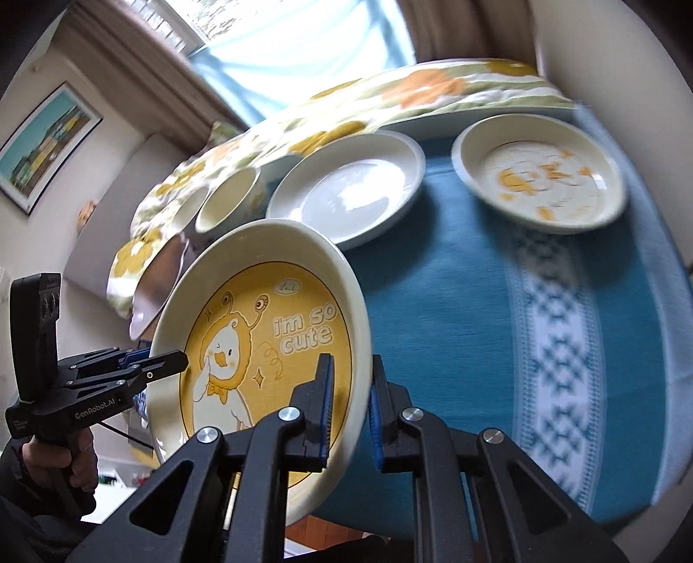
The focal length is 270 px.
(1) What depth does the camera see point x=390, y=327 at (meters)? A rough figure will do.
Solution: Roughly 0.20m
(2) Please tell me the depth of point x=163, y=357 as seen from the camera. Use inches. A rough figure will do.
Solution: Roughly 7in
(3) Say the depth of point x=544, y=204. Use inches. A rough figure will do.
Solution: Roughly 7in
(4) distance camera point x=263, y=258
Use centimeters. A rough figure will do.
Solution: Roughly 18cm
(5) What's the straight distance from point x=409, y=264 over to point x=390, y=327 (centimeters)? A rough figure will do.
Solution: Roughly 6cm
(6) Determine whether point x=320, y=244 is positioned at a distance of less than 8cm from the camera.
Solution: No
